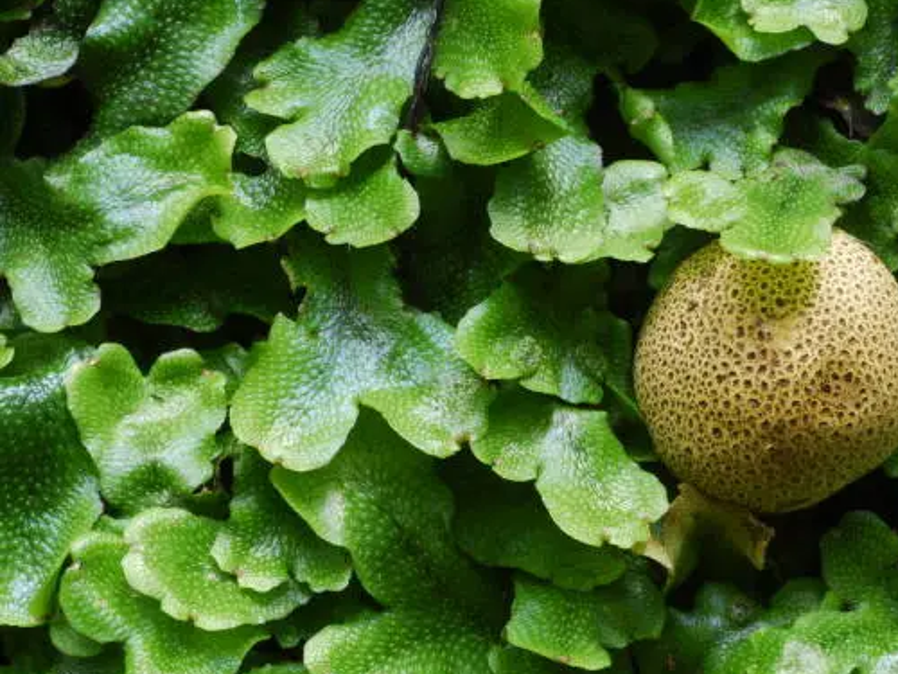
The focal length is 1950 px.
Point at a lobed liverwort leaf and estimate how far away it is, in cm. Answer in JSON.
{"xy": [354, 365], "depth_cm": 19.4}
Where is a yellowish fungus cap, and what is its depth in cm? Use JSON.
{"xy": [778, 374], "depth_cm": 18.5}
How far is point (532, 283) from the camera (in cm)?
19.7
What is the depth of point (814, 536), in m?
0.207
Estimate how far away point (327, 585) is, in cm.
19.1
